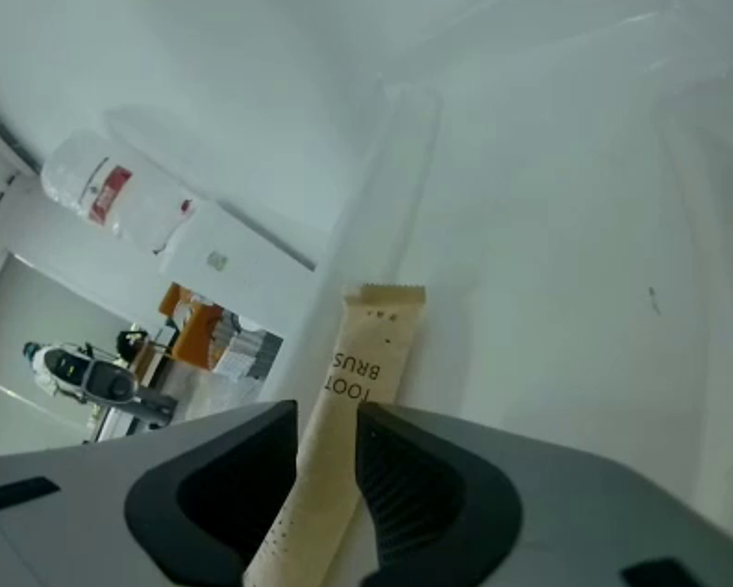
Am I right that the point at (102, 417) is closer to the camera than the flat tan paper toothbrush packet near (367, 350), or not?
nope
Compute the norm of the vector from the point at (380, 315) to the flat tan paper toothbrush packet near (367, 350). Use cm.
1.9
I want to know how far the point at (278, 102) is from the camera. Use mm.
353
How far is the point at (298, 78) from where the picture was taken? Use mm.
303
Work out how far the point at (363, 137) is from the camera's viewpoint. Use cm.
37.7
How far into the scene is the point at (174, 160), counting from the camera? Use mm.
624
